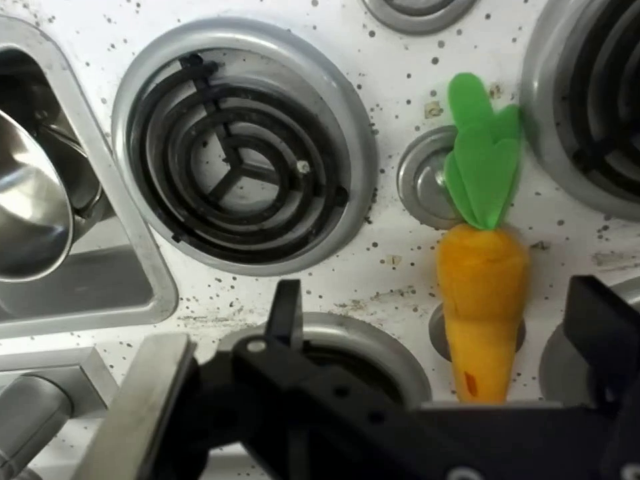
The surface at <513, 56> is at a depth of 209 mm.
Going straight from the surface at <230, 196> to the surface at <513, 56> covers 156 mm.
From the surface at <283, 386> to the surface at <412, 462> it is 32 mm.
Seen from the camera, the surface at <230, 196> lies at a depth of 269 mm.
